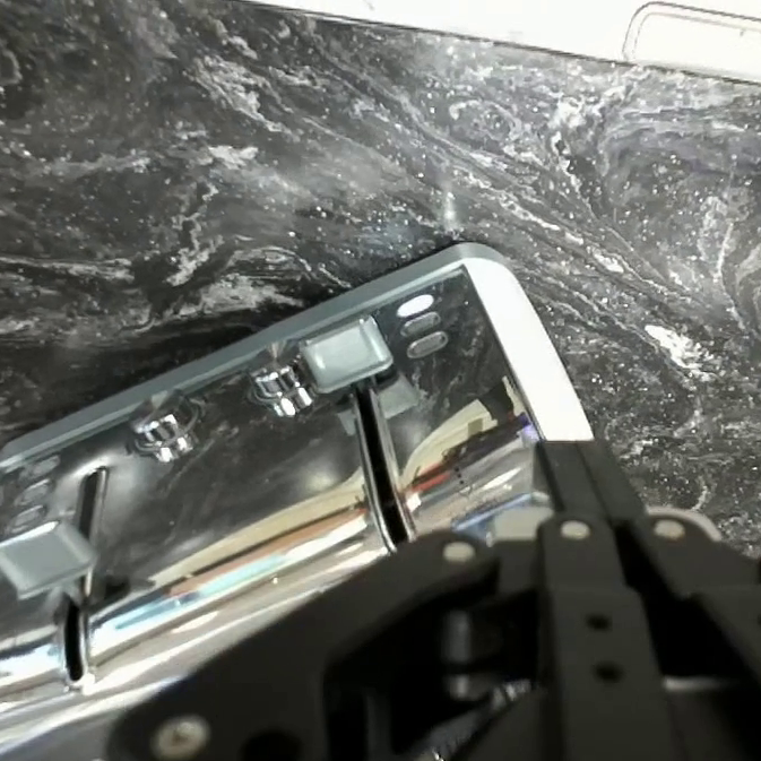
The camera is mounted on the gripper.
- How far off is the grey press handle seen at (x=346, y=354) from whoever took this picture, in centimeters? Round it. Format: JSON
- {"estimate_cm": 34}
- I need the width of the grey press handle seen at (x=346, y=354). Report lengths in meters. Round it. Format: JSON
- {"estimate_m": 0.03}
